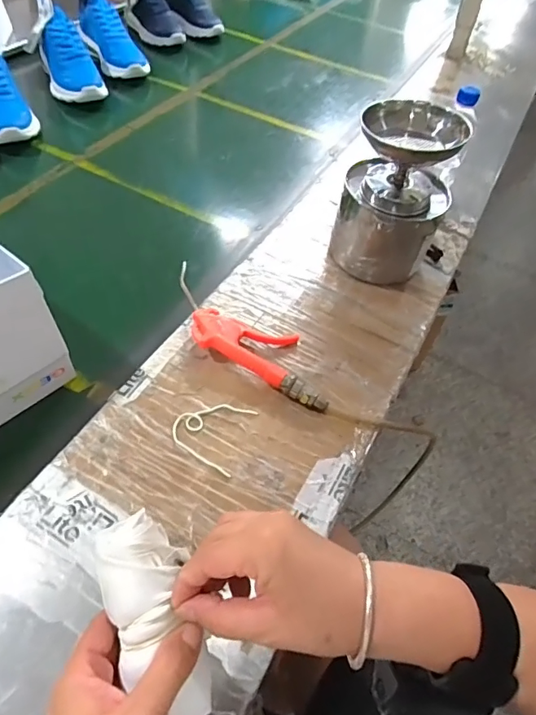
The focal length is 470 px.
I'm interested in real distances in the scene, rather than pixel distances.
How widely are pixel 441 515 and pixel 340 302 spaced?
2.793 feet

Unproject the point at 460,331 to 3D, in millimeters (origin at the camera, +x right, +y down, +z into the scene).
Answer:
(753, -103, 1856)

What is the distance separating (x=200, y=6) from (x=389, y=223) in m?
1.011

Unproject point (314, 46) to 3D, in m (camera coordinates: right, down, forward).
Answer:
(0.142, -0.944, 1.439)

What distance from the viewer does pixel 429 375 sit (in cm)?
155.6

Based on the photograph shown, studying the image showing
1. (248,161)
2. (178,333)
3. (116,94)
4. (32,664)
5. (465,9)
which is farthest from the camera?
(465,9)

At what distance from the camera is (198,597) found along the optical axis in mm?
278

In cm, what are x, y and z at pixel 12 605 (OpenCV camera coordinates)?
(-21.1, 20.5, 39.3)

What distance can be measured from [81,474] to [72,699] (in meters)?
0.240

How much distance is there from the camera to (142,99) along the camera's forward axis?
106.0cm

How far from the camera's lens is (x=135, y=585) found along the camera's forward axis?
0.919ft

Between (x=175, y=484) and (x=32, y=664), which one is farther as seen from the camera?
(x=175, y=484)

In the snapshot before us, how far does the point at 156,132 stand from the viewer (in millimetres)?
934

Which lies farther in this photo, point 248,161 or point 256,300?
point 248,161

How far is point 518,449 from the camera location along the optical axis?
1429 millimetres

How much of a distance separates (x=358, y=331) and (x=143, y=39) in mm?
1062

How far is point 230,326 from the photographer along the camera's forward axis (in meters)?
0.566

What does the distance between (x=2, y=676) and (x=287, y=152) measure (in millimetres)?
919

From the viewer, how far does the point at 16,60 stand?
3.645 feet

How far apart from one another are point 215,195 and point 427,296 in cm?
42.2

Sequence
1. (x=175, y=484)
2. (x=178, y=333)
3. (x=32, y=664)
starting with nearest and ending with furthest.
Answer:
(x=32, y=664), (x=175, y=484), (x=178, y=333)

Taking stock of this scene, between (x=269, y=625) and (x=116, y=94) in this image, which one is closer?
(x=269, y=625)

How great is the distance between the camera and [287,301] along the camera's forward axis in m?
0.638
